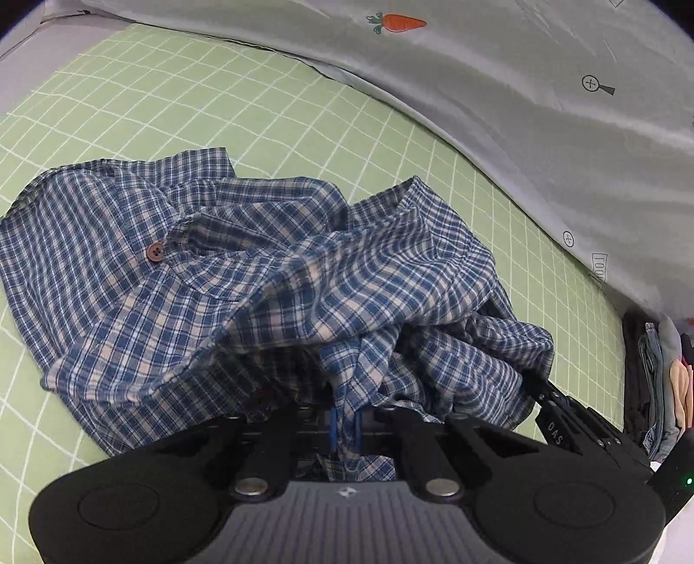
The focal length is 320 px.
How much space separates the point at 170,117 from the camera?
23.9 cm

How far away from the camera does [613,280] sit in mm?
441

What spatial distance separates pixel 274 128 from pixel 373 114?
5.78 inches

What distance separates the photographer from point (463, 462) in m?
0.07

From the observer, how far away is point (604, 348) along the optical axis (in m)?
0.44

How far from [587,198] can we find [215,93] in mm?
540

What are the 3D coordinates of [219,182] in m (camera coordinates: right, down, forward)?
(-0.091, -0.089, 0.208)

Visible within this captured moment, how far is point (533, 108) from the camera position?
314mm

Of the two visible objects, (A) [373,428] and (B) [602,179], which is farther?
(B) [602,179]

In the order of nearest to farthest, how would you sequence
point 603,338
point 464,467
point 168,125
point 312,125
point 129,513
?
1. point 129,513
2. point 464,467
3. point 168,125
4. point 312,125
5. point 603,338

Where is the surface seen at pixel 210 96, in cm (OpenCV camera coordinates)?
(-14.2, -22.1, 26.5)

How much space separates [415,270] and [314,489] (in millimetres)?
121

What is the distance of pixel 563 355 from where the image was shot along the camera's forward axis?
0.36 meters

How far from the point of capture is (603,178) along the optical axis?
13.43 inches

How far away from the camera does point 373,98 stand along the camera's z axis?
373 millimetres

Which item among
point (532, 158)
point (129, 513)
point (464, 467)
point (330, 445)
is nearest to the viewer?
point (129, 513)

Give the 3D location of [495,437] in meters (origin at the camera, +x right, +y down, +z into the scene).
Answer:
(0.041, 0.036, 0.076)

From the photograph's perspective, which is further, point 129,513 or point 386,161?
point 386,161

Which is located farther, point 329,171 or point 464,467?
point 329,171

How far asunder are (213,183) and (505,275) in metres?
0.33

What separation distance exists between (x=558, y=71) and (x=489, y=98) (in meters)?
0.11

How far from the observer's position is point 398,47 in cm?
30.3

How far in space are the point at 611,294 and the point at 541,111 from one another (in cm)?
38.5
